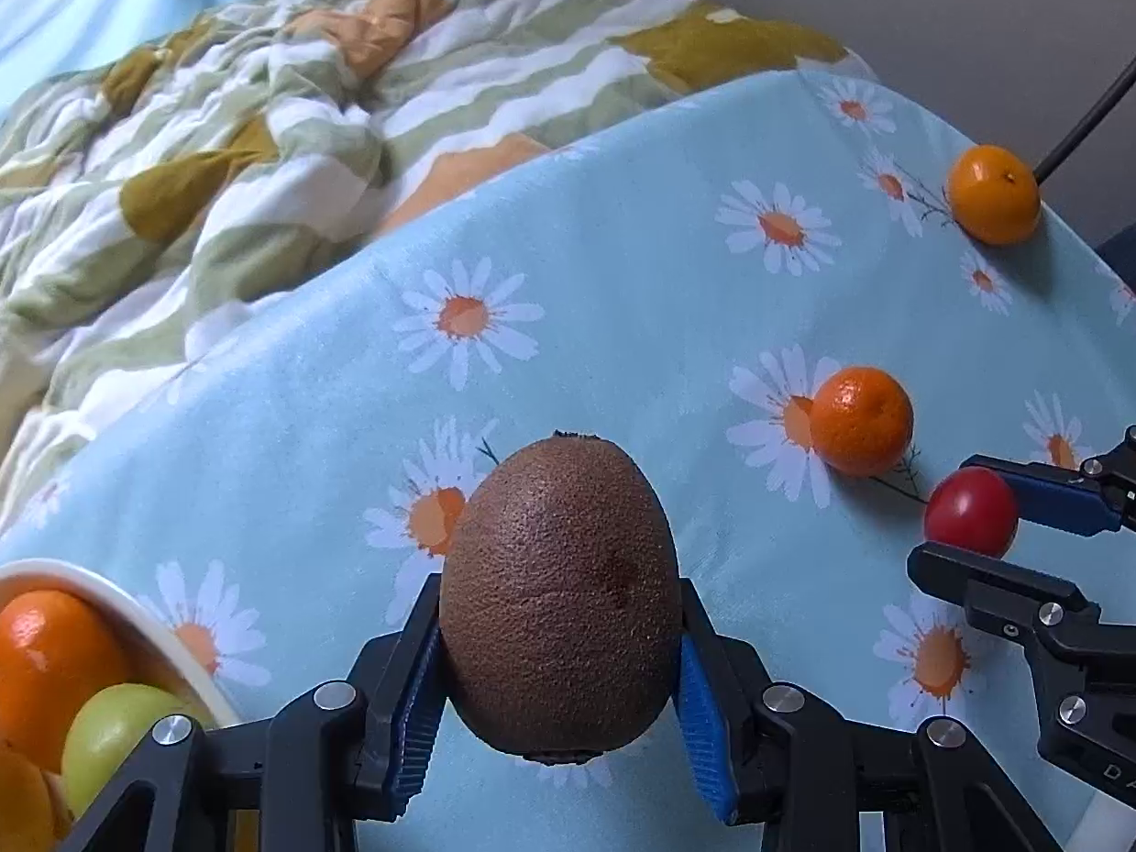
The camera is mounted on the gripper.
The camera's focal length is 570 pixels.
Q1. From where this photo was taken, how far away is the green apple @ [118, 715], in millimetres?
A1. 88 millimeters

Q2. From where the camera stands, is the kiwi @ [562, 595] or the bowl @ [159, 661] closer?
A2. the kiwi

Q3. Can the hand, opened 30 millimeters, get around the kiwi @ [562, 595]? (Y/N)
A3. N

